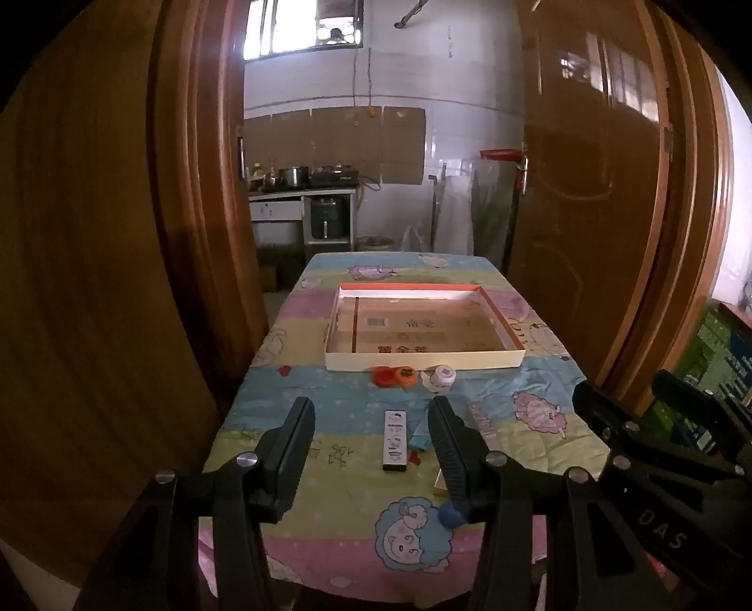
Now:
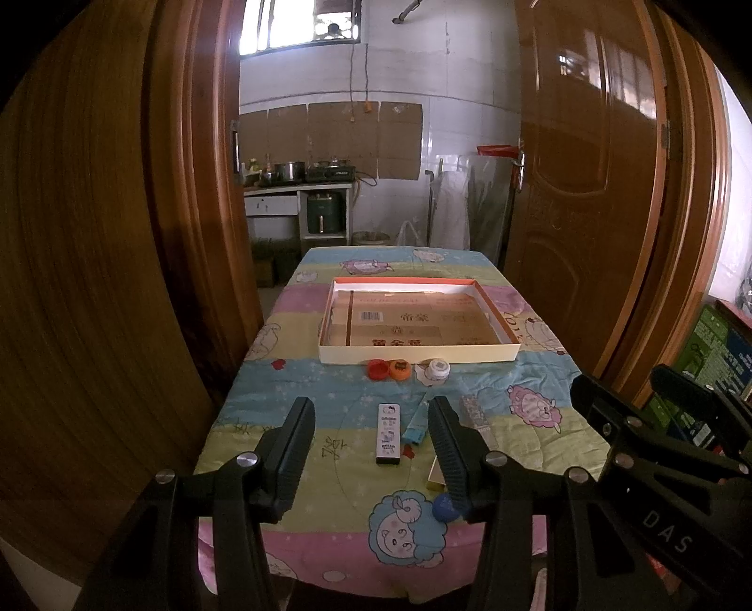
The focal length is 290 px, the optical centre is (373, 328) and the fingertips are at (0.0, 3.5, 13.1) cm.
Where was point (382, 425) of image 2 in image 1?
[389, 432]
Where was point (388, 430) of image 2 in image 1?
[395, 437]
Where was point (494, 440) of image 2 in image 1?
[500, 446]
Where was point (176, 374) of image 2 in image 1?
[183, 381]
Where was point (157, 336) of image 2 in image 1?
[163, 342]
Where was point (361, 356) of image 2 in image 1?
[367, 362]
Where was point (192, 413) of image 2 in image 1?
[198, 419]
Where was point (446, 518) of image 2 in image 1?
[452, 524]
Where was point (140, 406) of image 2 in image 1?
[147, 412]
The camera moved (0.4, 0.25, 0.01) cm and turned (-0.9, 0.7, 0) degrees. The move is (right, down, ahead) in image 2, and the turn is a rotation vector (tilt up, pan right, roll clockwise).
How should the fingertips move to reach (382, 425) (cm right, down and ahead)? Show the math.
Same point in image 1: (389, 432)
Lens distortion: small
Corrected for the turn = (389, 432) rotated by (0.9, -0.7, 0) degrees = (385, 427)
Disparity in x = 385 - 382 = 3 px, too small to triangulate
Estimated depth: about 31.0 cm
Right of the camera: about 1.1 cm
Down from the camera: about 10.8 cm
From the fingertips = (right, down, depth) - fingertips = (1.1, 10.8, 31.0) - (0.0, 3.5, 13.1) = (1.1, 7.3, 17.9) cm
Would closing now pinch that exact spot? no
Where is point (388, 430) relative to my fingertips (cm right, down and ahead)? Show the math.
Same point in image 1: (395, 437)
Lens distortion: small
Corrected for the turn = (395, 437) rotated by (0.9, -0.7, 0) degrees = (391, 432)
Disparity in x = 391 - 388 = 3 px, too small to triangulate
Estimated depth: about 30.2 cm
Right of the camera: about 1.7 cm
Down from the camera: about 11.2 cm
From the fingertips = (right, down, depth) - fingertips = (1.7, 11.2, 30.2) - (0.0, 3.5, 13.1) = (1.7, 7.7, 17.1) cm
Would closing now pinch that exact spot? no
